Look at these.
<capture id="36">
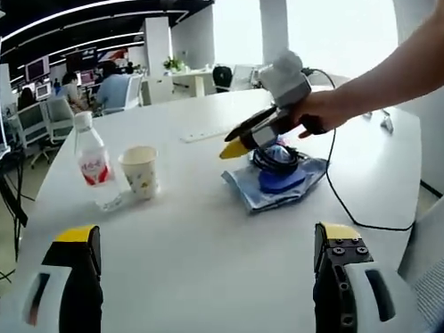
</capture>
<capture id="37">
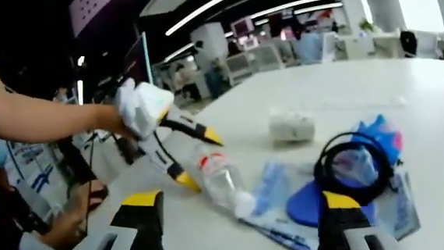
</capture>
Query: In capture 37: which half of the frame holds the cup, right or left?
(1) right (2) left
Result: 1
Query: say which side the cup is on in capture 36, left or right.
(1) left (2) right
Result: 1
